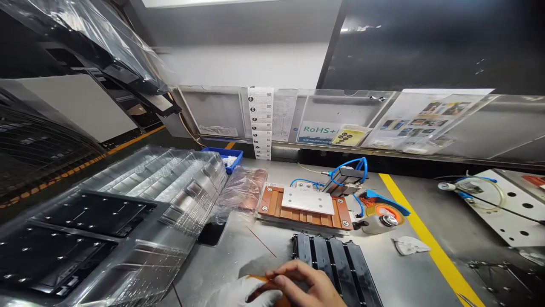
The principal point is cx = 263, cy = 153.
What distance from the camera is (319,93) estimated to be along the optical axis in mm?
454

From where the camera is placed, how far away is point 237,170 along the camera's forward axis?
0.681 meters

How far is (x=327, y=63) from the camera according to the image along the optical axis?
0.408m

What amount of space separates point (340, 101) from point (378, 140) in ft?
0.924

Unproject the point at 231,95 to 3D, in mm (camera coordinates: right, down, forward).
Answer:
(-124, -303, 526)

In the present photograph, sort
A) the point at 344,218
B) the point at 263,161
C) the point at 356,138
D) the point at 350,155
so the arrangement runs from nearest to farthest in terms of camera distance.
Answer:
the point at 344,218, the point at 356,138, the point at 263,161, the point at 350,155

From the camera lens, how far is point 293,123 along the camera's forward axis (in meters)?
0.570

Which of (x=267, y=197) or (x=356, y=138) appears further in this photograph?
(x=356, y=138)

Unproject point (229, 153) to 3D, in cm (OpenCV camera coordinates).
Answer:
(-19.2, -0.7, 76.2)

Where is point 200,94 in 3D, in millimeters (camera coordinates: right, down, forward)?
(-258, -328, 553)

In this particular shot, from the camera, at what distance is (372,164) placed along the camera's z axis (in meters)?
1.492

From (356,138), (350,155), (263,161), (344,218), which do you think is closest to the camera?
(344,218)

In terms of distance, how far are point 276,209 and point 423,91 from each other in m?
0.668

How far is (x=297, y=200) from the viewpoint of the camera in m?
0.465

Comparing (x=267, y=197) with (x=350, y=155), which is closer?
(x=267, y=197)

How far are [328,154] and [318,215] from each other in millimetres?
708

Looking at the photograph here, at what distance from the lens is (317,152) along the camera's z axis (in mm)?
1085

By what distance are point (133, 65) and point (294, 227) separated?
0.793 m

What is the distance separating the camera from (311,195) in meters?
0.488

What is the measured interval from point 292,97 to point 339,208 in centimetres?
54.8

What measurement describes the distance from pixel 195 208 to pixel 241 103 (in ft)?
1.702

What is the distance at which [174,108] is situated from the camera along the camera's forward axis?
1.760 ft
